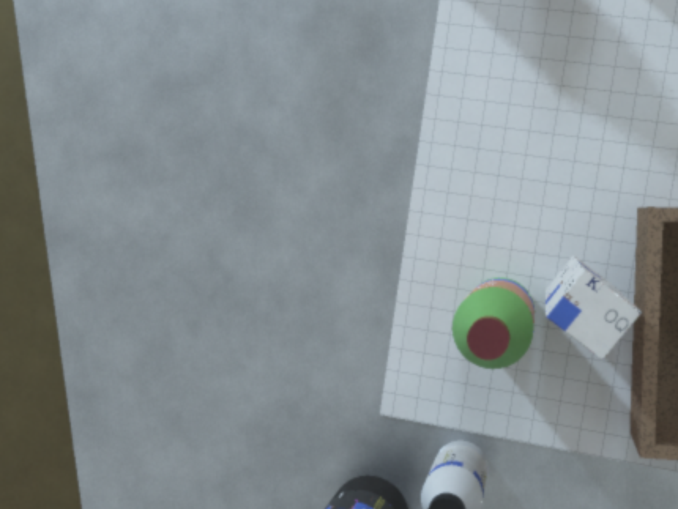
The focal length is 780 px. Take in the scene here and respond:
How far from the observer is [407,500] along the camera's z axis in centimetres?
73.0

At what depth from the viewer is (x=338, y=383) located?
2.436 feet

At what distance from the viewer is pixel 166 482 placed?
79.4 centimetres

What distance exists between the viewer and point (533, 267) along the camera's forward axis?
688mm

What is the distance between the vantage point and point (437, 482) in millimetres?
625

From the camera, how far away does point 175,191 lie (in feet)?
2.54
